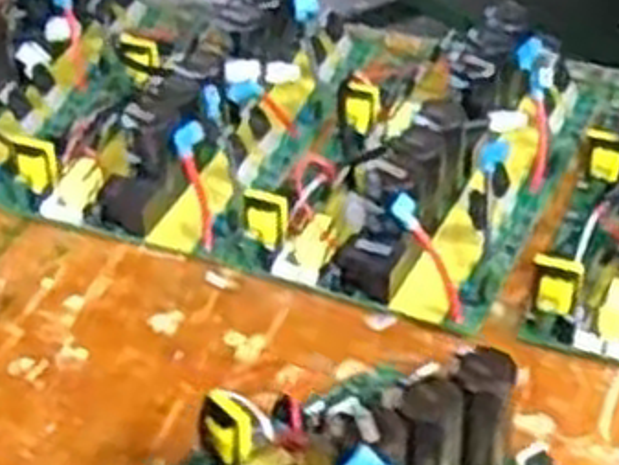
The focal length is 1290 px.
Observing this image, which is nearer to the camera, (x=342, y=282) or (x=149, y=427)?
(x=149, y=427)

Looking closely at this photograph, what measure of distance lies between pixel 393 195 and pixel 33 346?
0.193 metres

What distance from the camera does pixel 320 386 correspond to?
61.6cm

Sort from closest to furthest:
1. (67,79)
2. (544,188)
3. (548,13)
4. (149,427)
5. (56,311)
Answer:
1. (149,427)
2. (56,311)
3. (544,188)
4. (67,79)
5. (548,13)

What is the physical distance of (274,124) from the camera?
791 mm

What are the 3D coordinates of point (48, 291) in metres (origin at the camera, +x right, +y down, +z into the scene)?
(-0.136, 0.030, 0.673)

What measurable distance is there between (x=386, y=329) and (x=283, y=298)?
0.182 feet

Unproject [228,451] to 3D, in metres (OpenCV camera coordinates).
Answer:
(-0.033, 0.091, 0.539)

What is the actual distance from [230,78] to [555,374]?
0.273 meters

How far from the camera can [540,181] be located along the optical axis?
28.94 inches

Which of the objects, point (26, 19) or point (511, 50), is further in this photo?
point (26, 19)

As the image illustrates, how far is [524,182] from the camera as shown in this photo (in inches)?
28.89

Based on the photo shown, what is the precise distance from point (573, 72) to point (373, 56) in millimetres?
131

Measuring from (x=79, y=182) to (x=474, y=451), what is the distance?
0.968ft

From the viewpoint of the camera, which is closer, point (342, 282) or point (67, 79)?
point (342, 282)

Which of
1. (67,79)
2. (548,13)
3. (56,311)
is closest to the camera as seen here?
(56,311)

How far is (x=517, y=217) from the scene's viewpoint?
709mm

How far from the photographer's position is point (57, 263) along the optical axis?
694 mm

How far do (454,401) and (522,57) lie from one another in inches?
11.95

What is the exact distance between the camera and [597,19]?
1.224 metres

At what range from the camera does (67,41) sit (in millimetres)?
851

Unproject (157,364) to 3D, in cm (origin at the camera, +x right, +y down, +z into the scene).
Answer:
(-7.3, 6.4, 62.4)

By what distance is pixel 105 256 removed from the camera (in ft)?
2.300
